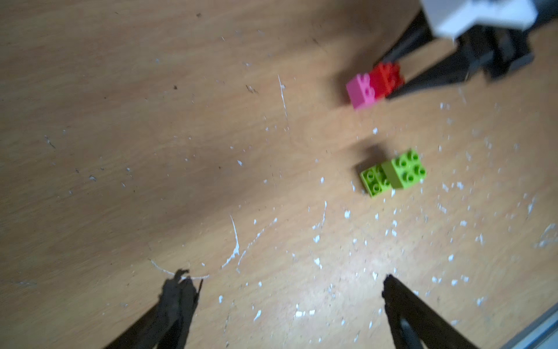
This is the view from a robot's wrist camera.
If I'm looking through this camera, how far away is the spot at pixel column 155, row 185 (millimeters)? 230 millimeters
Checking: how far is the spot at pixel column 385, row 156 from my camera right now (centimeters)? 27.0 centimeters
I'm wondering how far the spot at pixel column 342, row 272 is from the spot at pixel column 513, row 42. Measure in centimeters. 25.0 centimeters
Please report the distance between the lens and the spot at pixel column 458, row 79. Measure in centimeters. 18.1 centimeters
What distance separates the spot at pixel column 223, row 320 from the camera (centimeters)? 22.0 centimeters
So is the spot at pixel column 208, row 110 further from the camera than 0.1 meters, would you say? yes
